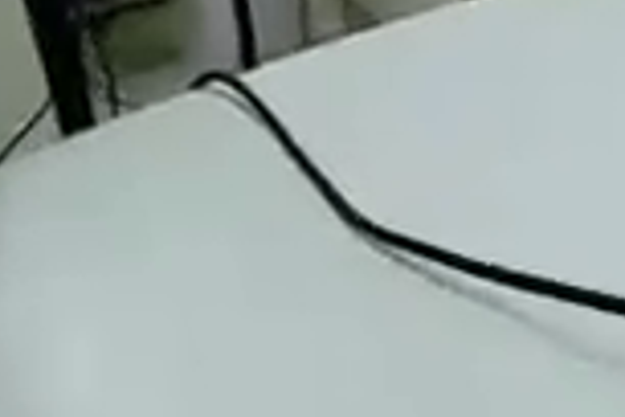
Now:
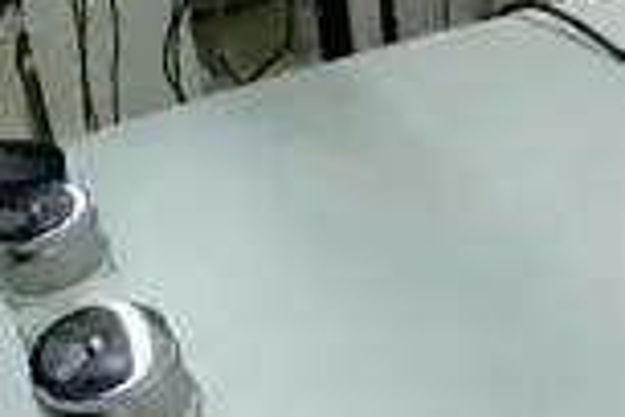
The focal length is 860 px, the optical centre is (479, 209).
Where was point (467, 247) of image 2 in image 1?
out of view
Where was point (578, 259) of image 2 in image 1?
out of view
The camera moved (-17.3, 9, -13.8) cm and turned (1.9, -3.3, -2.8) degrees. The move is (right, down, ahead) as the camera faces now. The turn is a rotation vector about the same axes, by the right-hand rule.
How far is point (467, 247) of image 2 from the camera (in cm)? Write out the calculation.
In image 1: out of view, so can't triangulate
Depth by eye: about 41.3 cm
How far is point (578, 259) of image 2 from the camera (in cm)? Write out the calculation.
In image 1: out of view, so can't triangulate
Depth by eye: about 40.2 cm
